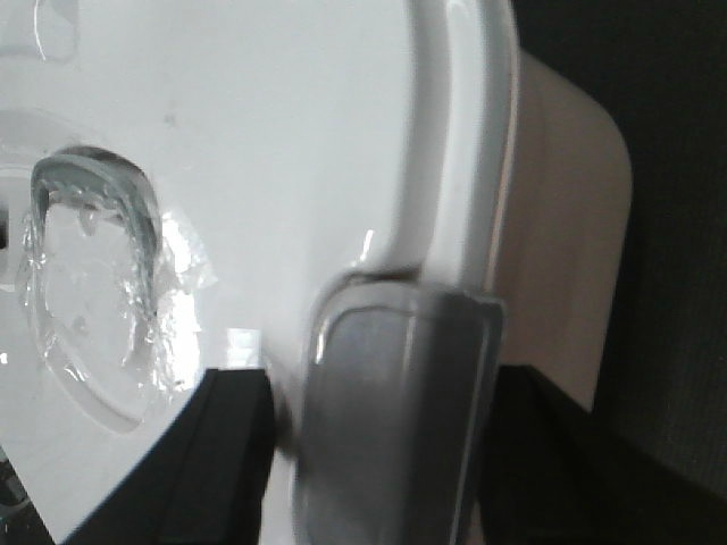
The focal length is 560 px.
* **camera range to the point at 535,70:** 4.5 in.
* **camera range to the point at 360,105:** 3.9 in.
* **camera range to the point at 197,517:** 2.7 in.
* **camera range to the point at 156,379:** 6.6 in.
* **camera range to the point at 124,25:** 6.6 in.
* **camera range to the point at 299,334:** 4.5 in.
